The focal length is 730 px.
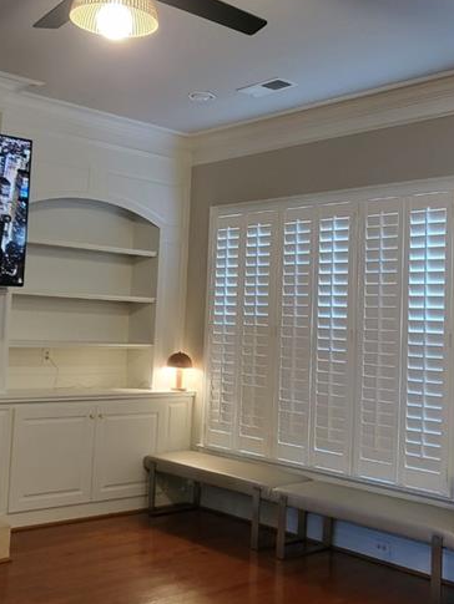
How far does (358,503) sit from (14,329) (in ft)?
9.64

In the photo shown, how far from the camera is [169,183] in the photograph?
6217 millimetres

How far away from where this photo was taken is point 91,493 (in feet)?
18.0

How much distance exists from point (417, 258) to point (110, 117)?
2.61 meters

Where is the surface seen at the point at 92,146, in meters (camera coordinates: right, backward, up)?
(-1.06, -5.66, 1.23)

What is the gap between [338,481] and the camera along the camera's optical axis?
5038 millimetres

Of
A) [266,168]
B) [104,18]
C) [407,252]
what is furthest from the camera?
[266,168]

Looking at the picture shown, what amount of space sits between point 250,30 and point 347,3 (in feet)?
3.08

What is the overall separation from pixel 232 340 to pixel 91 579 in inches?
86.7

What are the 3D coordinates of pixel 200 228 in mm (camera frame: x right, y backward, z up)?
(-232, -6246, 636)

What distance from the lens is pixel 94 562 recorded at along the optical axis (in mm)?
4558

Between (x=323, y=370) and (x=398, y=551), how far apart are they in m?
1.25

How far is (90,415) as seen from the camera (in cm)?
546

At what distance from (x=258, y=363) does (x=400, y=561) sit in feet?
5.60

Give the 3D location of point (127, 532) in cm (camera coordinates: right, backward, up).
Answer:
(-71, -525, -164)

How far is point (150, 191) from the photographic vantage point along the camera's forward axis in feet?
20.0

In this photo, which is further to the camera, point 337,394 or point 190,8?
point 337,394

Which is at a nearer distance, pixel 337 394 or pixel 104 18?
pixel 104 18

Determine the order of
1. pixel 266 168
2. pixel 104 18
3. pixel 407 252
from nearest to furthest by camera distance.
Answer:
pixel 104 18, pixel 407 252, pixel 266 168

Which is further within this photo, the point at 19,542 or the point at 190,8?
the point at 19,542

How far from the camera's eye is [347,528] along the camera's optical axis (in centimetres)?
505

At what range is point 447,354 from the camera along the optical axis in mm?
4506

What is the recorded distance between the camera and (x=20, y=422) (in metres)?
5.08
